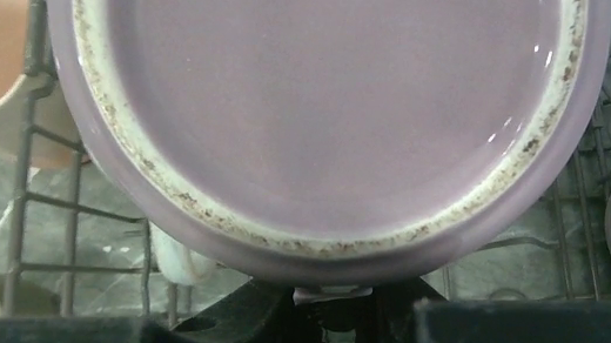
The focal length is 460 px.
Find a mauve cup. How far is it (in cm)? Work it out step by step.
Position in the image: (330, 94)
Edges: (66, 94), (597, 94)
Span in pixels = 597 - 66 = 531 px
Actual span: about 8.4 cm
Depth = focal length * actual span / span in pixels = 460 * 8.4 / 531 = 7.3 cm
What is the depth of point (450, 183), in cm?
7.5
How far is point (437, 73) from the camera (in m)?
0.079
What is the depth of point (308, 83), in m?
0.080
